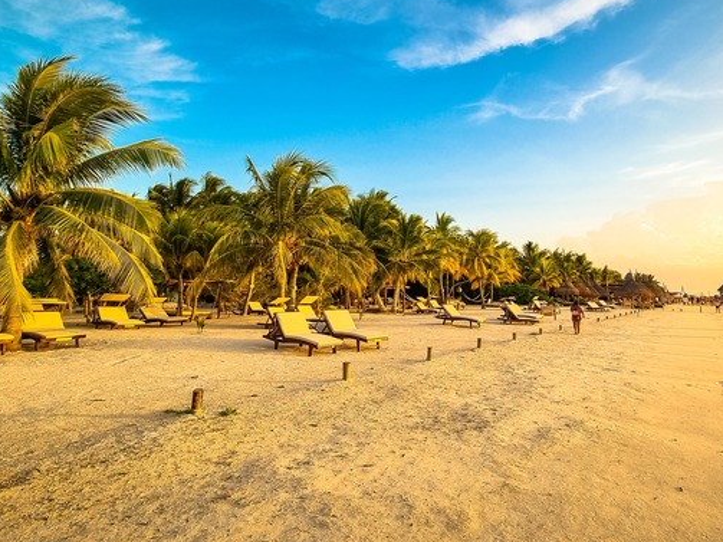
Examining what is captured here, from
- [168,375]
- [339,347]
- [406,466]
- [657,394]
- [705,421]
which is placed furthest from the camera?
[339,347]

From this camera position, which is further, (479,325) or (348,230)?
(348,230)

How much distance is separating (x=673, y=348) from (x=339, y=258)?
12.2m

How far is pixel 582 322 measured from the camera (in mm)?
24256

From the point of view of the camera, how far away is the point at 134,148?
470 inches

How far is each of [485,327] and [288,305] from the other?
8.41 m

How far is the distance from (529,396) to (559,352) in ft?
18.4

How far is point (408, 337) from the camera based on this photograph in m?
15.4

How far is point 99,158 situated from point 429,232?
2565cm

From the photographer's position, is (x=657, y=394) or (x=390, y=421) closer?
(x=390, y=421)

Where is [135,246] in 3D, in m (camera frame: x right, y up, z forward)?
(-5.50, 0.60, 12.43)

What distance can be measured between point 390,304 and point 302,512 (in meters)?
37.1

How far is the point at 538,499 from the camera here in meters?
3.43

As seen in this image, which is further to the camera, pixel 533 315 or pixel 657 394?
pixel 533 315

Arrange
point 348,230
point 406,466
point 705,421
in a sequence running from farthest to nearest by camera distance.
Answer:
point 348,230 > point 705,421 > point 406,466

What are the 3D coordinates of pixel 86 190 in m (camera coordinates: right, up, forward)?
(-6.20, 1.84, 11.62)

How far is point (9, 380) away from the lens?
8153 millimetres

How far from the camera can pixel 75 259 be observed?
75.1 feet

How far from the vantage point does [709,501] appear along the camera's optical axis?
10.9ft

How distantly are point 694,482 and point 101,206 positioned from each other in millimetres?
12251

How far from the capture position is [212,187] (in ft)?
112

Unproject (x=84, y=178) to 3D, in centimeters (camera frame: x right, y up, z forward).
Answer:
(-662, 222, 1230)

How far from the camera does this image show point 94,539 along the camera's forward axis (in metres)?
3.09
